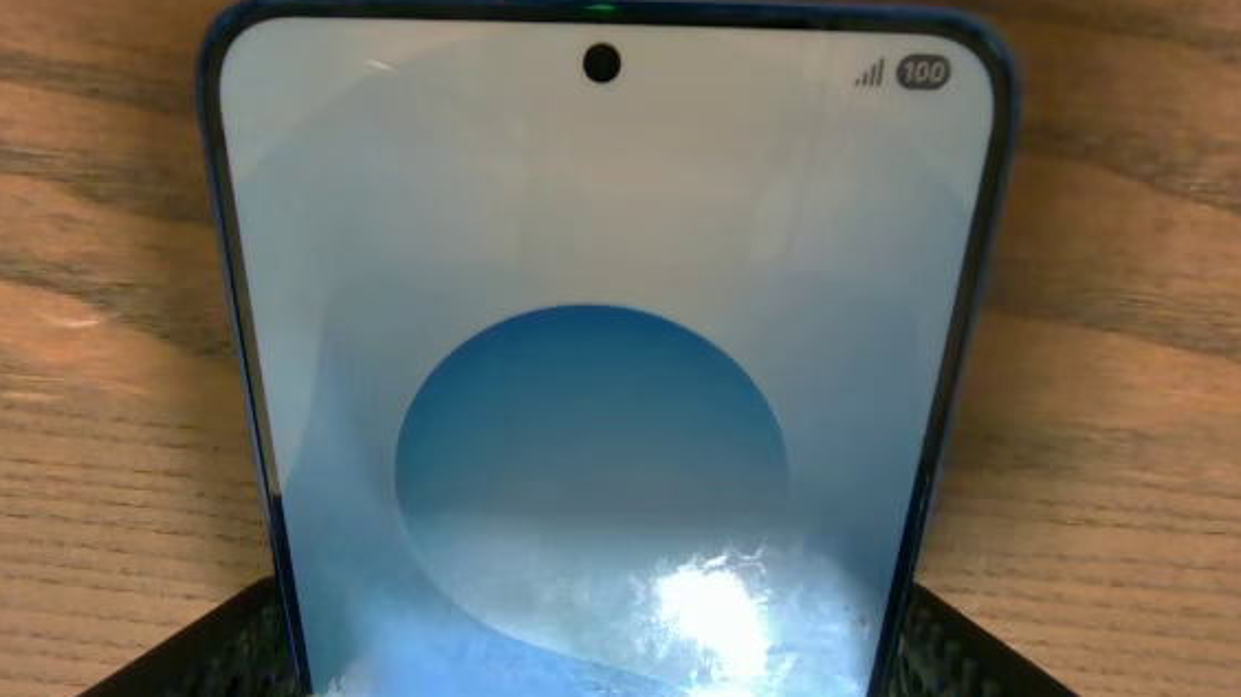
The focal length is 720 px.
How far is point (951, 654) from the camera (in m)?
0.075
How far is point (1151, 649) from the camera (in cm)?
9.9
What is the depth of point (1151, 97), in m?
0.072
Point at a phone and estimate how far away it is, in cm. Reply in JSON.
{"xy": [603, 216], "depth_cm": 6.7}
